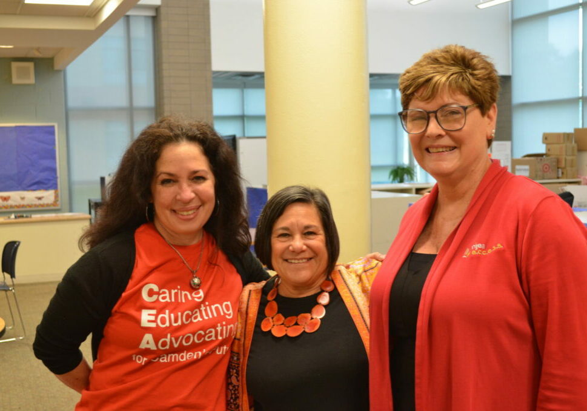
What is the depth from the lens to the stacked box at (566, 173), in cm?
1044.5
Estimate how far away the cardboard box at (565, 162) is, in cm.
1041.4
